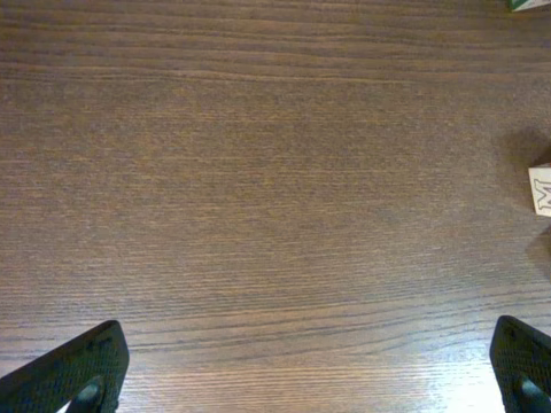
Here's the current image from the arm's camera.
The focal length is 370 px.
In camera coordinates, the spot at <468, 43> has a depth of 21.5 centimeters.
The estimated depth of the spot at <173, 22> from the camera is 22.1 centimeters.
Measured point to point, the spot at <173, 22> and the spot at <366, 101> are 12.1 centimeters apart.
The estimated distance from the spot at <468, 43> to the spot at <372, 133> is 8.1 centimeters.
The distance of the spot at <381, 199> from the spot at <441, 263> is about 5.6 centimeters.
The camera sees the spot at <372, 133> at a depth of 22.1 centimeters.
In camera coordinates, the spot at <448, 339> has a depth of 22.9 centimeters.
